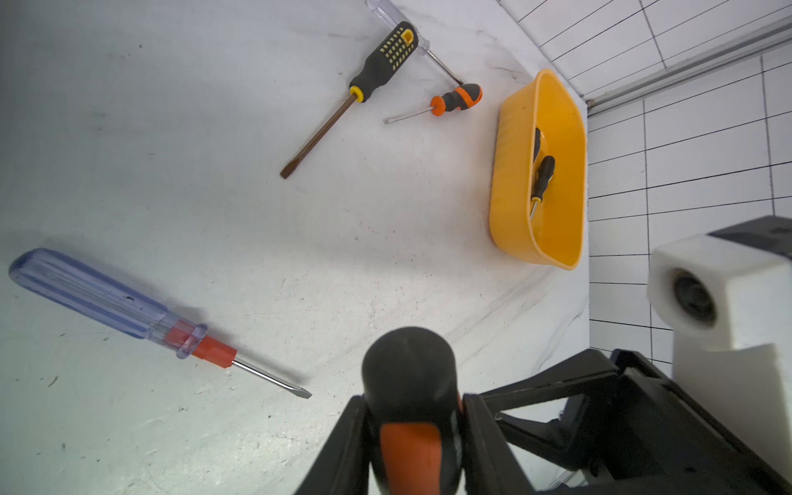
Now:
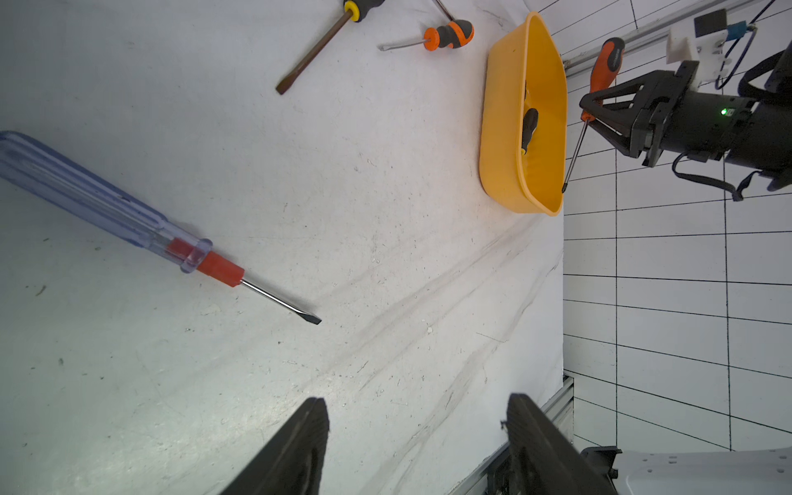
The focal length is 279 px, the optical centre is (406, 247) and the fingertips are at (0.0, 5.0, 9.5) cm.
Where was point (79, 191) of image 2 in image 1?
[91, 294]
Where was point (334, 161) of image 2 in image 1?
[334, 233]
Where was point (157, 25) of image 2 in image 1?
[175, 134]
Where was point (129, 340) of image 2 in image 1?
[126, 422]
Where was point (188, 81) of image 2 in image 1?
[198, 179]
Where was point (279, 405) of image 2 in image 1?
[266, 481]
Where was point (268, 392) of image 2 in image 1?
[256, 468]
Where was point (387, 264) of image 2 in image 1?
[386, 328]
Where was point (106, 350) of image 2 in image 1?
[104, 433]
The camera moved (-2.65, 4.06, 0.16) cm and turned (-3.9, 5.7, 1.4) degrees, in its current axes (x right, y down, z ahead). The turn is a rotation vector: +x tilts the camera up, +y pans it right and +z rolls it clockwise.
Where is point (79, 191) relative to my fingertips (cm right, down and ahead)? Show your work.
Same point in image 1: (91, 294)
Lens distortion: small
Without the rotation = (91, 294) rotated by (3.9, -5.7, -1.4) degrees = (25, 288)
Disparity in y = 288 - 191 = 97 px
Pixels from centre = 288 - 247 = 41 px
Depth = (focal length * move down - pixels from centre * move ahead) / disparity = (279 * 4.06 - 41 * 0.16) / 97 = (1132.74 - 6.56) / 97 = 1126.18 / 97 = 11.6 cm
Right of the camera: about -13.7 cm
Down from the camera: about -2.2 cm
From the fingertips = (right, down, depth) - fingertips = (-13.7, -2.2, 11.6) - (0.0, 5.0, 9.5) = (-13.7, -7.2, 2.1) cm
Between the fingers? no
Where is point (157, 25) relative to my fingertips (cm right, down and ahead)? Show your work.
Same point in image 1: (175, 134)
Lens distortion: small
Without the rotation = (175, 134) rotated by (3.9, -5.7, -1.4) degrees = (112, 106)
Disparity in y = 106 - 25 = 81 px
Pixels from centre = 106 - 247 = -141 px
Depth = (focal length * move down - pixels from centre * move ahead) / disparity = (279 * 4.06 - (-141) * 0.16) / 81 = (1132.74 - (-22.56)) / 81 = 1155.3 / 81 = 14.3 cm
Right of the camera: about -12.9 cm
Down from the camera: about -10.7 cm
From the fingertips = (right, down, depth) - fingertips = (-12.9, -10.7, 14.3) - (0.0, 5.0, 9.5) = (-12.9, -15.7, 4.8) cm
Between the fingers? no
